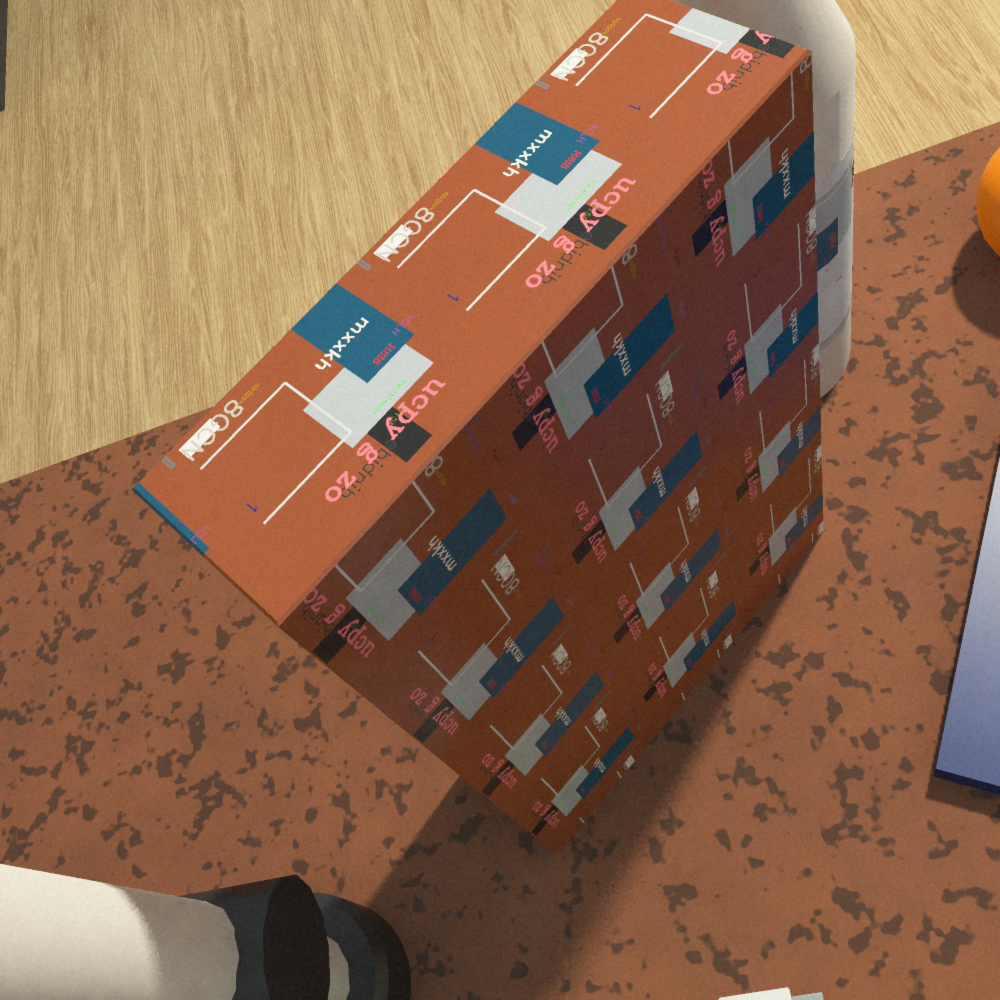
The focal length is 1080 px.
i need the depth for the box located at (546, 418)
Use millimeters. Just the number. 271
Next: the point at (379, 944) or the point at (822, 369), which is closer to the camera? point at (379, 944)
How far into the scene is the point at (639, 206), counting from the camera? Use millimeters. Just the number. 261
